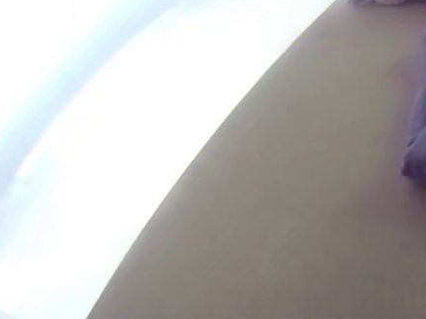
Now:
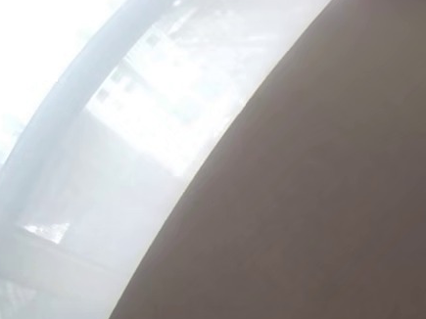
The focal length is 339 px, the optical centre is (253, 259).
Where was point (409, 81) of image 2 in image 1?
[369, 145]
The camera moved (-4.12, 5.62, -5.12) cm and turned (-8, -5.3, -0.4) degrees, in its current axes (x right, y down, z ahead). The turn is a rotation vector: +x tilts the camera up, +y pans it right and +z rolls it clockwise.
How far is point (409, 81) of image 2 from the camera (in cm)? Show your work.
In image 1: (369, 145)
Lens distortion: too large to triangulate
Estimated depth ≈ 32.3 cm
